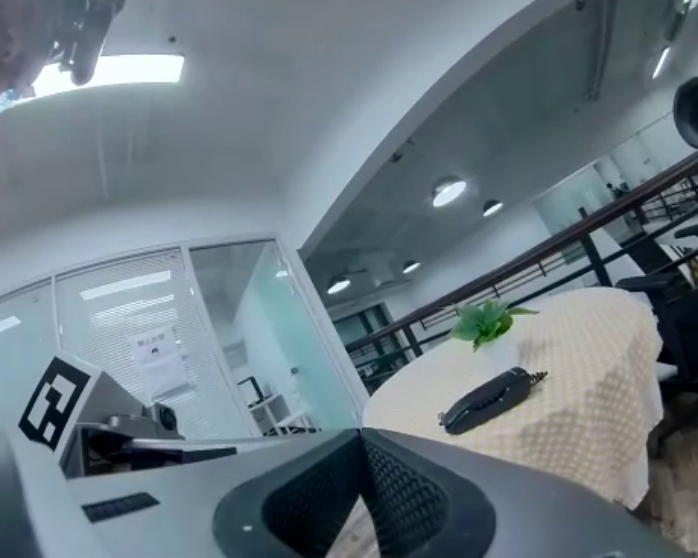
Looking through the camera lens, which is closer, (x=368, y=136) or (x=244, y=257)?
(x=368, y=136)

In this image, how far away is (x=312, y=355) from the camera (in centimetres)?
230.2

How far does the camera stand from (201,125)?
6.587 feet

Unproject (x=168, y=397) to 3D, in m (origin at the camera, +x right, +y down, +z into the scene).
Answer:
(-1.239, 0.746, 1.195)

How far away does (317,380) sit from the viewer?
233.7 cm

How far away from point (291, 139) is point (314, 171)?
1.974ft

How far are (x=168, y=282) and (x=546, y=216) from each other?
24.915 feet

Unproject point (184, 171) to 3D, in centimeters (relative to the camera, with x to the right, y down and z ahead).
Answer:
(-175.9, -121.6, 215.2)

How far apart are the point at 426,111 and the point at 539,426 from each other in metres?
1.84

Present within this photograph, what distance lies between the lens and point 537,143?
12.552ft

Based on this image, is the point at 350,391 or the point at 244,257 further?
the point at 244,257

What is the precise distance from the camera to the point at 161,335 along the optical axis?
1.38 m

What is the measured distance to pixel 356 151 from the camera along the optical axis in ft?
5.82

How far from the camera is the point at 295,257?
96.38 inches

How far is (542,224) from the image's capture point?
191.43 inches

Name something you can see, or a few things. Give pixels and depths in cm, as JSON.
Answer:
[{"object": "telephone", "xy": [488, 399], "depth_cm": 34.0}]

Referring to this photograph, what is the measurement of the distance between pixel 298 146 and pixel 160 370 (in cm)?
239.6

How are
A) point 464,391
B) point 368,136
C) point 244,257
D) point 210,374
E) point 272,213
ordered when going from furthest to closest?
point 272,213, point 244,257, point 368,136, point 210,374, point 464,391
